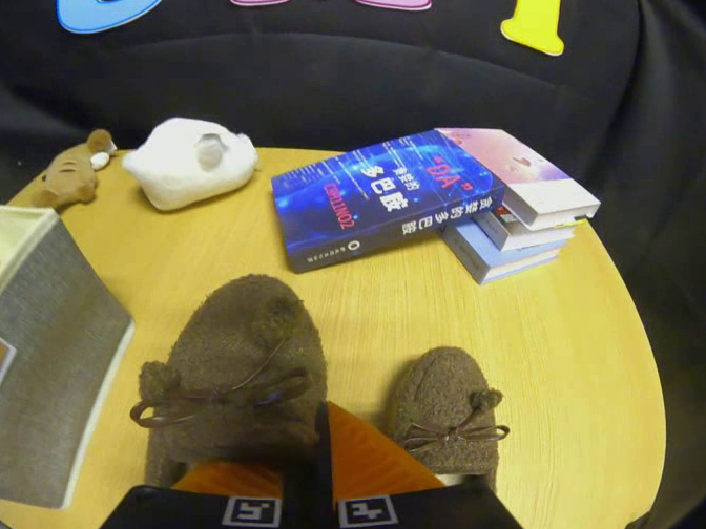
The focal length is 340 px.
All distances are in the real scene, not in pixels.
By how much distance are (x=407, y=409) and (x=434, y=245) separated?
0.275m

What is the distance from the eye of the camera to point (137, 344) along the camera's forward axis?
0.294 m

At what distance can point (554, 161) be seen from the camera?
2.338 ft

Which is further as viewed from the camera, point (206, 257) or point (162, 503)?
point (206, 257)

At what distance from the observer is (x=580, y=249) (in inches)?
18.03

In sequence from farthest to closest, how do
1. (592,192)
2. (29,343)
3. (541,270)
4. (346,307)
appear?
(592,192) > (541,270) > (346,307) > (29,343)

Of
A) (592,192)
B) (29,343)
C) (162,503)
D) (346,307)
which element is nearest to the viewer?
(162,503)

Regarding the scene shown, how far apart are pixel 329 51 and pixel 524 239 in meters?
0.496

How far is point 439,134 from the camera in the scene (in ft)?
1.547

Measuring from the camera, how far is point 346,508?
0.205 ft

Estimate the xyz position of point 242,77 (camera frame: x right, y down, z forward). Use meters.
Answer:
(-0.200, -0.415, 0.544)

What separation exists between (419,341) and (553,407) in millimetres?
168

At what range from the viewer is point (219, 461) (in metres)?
0.090

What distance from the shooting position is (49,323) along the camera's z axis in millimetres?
177

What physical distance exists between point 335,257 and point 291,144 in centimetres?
41.7

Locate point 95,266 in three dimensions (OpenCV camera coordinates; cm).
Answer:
(-33.8, 0.1, 36.3)

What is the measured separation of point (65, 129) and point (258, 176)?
2.002 ft

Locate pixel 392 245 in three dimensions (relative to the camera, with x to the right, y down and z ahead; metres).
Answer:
(0.050, -0.028, 0.429)

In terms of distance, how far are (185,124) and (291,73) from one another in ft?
0.868

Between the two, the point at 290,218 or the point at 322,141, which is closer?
the point at 290,218

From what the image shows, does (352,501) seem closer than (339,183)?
Yes

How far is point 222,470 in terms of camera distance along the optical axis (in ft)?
0.277

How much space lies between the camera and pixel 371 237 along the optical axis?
375 mm
